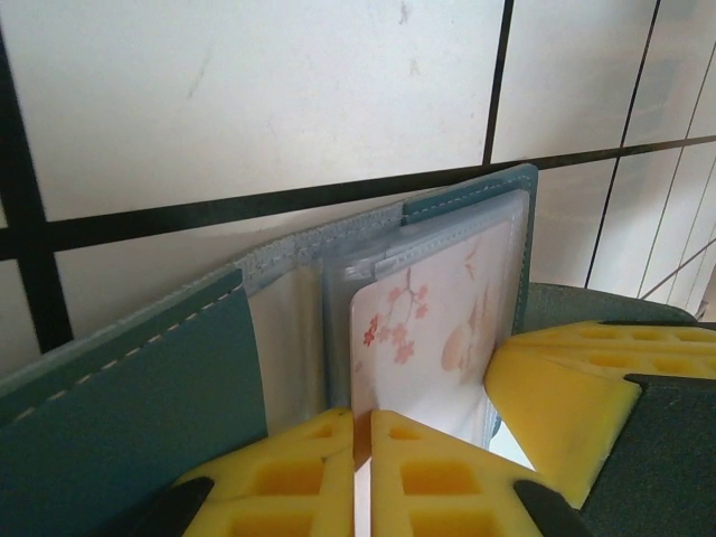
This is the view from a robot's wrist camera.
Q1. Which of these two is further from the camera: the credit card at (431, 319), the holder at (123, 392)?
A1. The credit card.

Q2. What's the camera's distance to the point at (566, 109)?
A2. 0.137 m.

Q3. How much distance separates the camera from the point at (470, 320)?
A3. 0.114 m.

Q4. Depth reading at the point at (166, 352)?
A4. 0.062 m.

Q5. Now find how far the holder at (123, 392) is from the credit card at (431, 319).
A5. 0.064 m.

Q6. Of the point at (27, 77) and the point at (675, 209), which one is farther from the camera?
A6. The point at (675, 209).

